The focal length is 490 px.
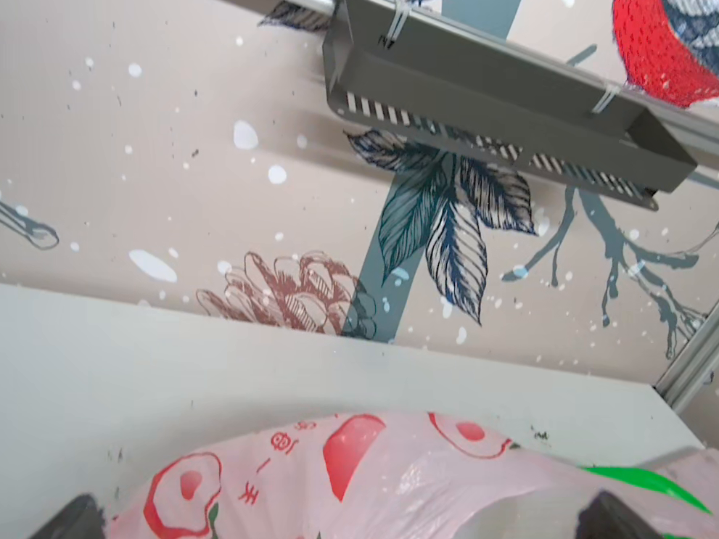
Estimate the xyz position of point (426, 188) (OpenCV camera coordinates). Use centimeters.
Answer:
(9.1, -10.5, 67.1)

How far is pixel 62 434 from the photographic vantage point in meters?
0.47

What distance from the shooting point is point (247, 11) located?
511 mm

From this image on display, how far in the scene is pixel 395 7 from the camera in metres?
0.48

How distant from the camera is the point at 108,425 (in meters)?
0.49

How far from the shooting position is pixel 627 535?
0.282ft

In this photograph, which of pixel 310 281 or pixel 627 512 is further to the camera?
pixel 310 281

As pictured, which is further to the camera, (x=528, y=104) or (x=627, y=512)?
(x=528, y=104)

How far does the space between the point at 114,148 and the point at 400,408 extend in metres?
0.47

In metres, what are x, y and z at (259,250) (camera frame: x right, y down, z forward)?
(-0.137, -0.026, 0.660)

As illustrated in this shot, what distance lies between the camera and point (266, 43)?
20.92 inches

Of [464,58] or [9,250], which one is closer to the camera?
[464,58]

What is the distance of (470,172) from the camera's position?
2.209ft

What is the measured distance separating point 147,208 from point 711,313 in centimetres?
94.1

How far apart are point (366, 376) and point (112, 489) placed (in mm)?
338

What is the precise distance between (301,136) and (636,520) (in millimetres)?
556

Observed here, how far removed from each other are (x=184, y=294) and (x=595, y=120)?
0.57 meters

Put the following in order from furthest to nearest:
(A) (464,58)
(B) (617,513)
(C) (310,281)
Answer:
1. (C) (310,281)
2. (A) (464,58)
3. (B) (617,513)

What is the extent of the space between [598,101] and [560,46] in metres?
0.08

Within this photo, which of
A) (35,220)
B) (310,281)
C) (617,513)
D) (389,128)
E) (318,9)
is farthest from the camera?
(310,281)

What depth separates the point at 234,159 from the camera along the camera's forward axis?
591mm

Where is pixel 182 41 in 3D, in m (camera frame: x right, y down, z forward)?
(-0.193, -0.232, 0.511)

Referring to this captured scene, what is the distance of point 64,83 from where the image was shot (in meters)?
0.51
